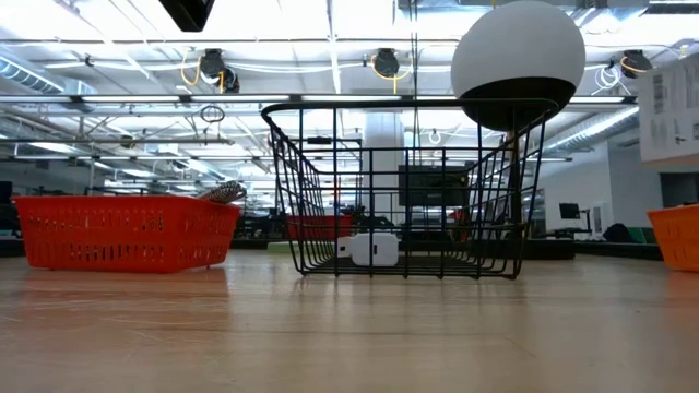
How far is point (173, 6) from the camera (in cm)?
24.1
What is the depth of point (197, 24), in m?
0.25
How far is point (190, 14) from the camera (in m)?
0.25
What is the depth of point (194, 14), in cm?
24.8
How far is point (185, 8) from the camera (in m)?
0.24
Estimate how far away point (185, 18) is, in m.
0.25
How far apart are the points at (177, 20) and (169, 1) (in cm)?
1.6
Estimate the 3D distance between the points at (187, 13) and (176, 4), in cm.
0.8
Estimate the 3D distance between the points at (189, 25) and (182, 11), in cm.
1.3
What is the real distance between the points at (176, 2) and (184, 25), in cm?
2.1
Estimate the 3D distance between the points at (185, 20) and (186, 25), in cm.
0.6
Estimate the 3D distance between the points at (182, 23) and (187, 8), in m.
0.02
